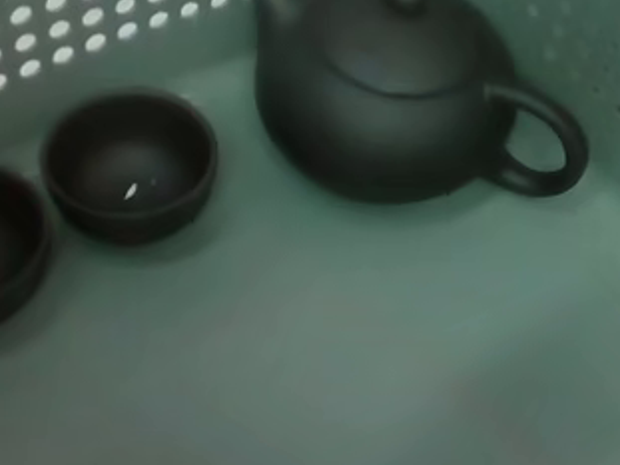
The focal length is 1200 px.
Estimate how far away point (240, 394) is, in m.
0.324
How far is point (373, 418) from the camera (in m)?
0.326
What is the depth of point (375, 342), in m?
0.341
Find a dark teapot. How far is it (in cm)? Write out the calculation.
Location: (387, 102)
Edges: (256, 84), (531, 84)
Size in the image = 531 - 256 = 275 px
Physical size ≈ 8.3 cm
Distance from the camera = focal length · physical size / size in the image = 1200 · 8.3 / 275 = 36.2 cm
